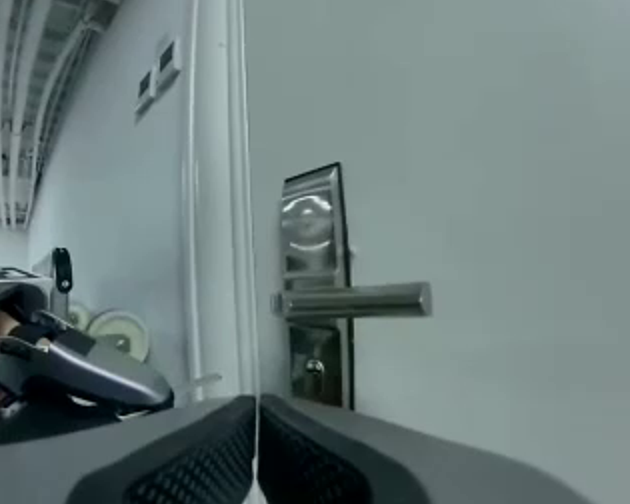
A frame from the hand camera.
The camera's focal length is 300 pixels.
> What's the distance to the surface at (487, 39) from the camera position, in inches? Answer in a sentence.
Seen from the camera, the surface at (487, 39) lies at a depth of 8.0 in.
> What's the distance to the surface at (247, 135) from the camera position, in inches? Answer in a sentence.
Seen from the camera, the surface at (247, 135) lies at a depth of 14.5 in.
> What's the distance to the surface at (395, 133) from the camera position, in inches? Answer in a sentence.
Seen from the camera, the surface at (395, 133) lies at a depth of 10.0 in.
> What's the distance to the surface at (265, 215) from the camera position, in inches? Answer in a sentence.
Seen from the camera, the surface at (265, 215) lies at a depth of 13.6 in.
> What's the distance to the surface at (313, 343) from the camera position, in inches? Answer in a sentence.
Seen from the camera, the surface at (313, 343) lies at a depth of 11.2 in.
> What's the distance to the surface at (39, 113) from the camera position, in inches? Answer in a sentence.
Seen from the camera, the surface at (39, 113) lies at a depth of 54.2 in.
